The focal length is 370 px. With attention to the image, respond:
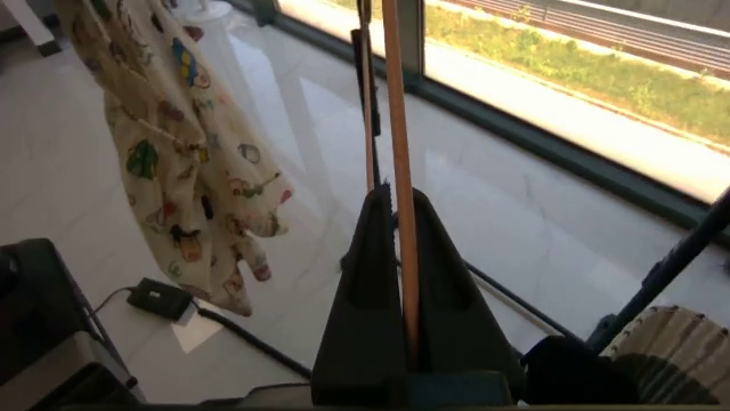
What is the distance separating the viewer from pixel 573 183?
125.0cm

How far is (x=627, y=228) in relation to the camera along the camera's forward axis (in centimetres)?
111.7

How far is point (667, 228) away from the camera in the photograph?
1075mm

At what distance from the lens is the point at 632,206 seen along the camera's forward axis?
1.142 metres

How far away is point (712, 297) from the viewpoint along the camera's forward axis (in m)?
0.984

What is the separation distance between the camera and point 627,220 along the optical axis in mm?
1130

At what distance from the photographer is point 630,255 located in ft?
3.537
